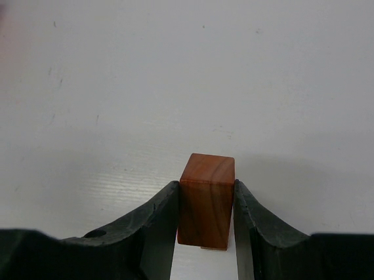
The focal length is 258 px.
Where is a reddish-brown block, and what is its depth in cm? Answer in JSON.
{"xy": [207, 203], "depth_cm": 14.4}
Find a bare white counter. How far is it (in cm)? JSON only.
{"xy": [315, 85], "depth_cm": 35.3}
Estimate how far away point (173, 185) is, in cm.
13.7
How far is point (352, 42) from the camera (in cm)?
37.0
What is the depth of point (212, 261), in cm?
29.2
